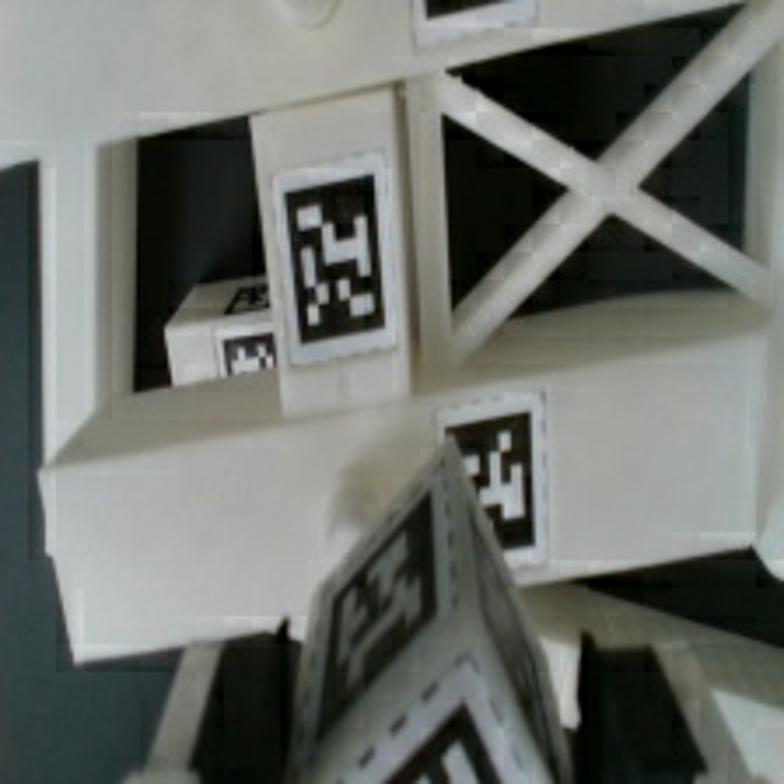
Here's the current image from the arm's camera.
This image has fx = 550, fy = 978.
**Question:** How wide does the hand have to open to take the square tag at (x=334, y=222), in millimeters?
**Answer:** 25 millimeters

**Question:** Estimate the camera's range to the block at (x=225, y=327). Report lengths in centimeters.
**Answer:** 19.0 centimeters

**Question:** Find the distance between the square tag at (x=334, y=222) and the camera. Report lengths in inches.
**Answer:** 4.7 inches

